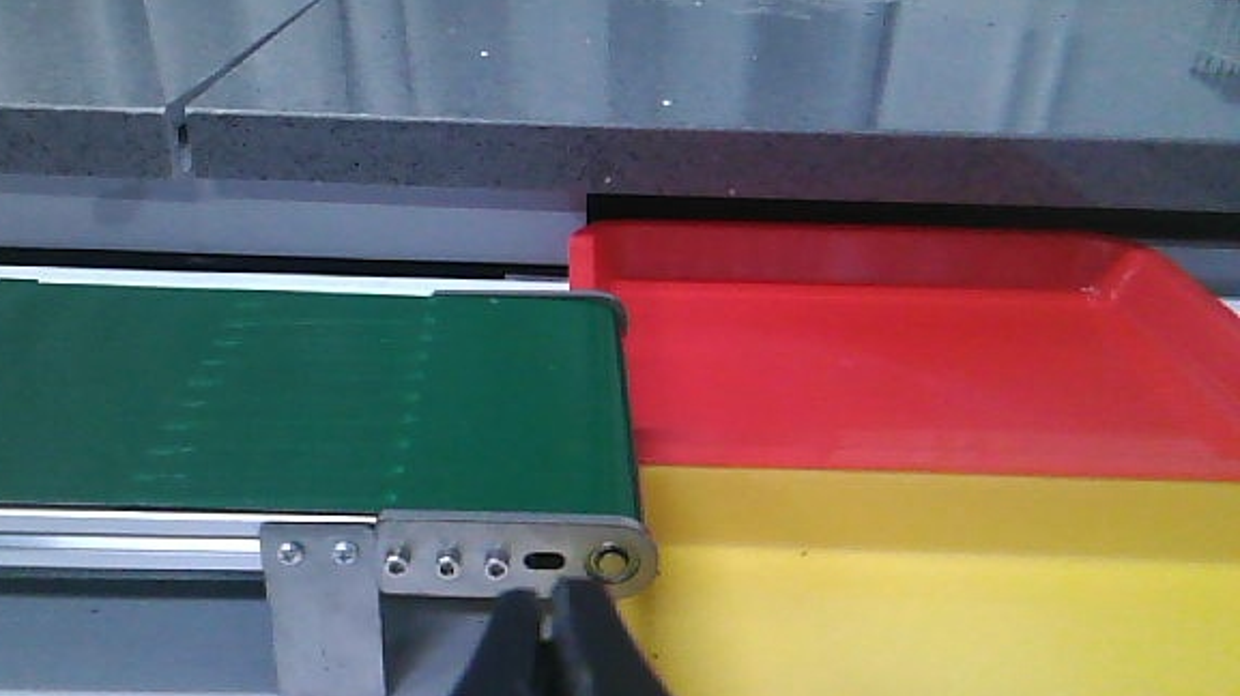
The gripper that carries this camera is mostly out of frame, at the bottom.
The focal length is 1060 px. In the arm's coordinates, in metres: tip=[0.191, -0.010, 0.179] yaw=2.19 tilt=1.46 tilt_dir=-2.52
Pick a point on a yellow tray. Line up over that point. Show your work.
Yellow tray: at (970, 677)
Spot straight below the gripper: below the image
Gap right in the image ~ 0.131 m
Gap up in the image ~ 0.175 m
Image right, in the arm's axes = (cos(yaw), sin(yaw)) = (cos(2.19), sin(2.19)) = (-0.580, 0.814)
Image up, in the arm's axes = (-sin(yaw), cos(yaw)) = (-0.814, -0.580)
Move = gap right * image right + gap up * image up = 0.131 * (-0.580, 0.814) + 0.175 * (-0.814, -0.580) = (-0.218, 0.005) m
New position = tip + move = (0.191, -0.010) + (-0.218, 0.005) = (-0.027, -0.005) m
Distance to move = sqrt((-0.218)**2 + 0.005**2) = 0.218 m
Lined up to begin with (within 0.02 m)? 0.218 >= 0.02, so no
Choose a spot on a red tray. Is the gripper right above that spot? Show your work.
Red tray: at (789, 344)
Spot straight below the gripper: below the image
Gap right in the image ~ 0.118 m
Gap up in the image ~ 0.407 m
Image right, in the arm's axes = (cos(yaw), sin(yaw)) = (cos(2.19), sin(2.19)) = (-0.580, 0.814)
Image up, in the arm's axes = (-sin(yaw), cos(yaw)) = (-0.814, -0.580)
Move = gap right * image right + gap up * image up = 0.118 * (-0.580, 0.814) + 0.407 * (-0.814, -0.580) = (-0.400, -0.140) m
New position = tip + move = (0.191, -0.010) + (-0.400, -0.140) = (-0.209, -0.150) m
Distance to move = sqrt((-0.400)**2 + (-0.140)**2) = 0.424 m
Lined up (within 0.02 m)? 0.424 >= 0.02, so no
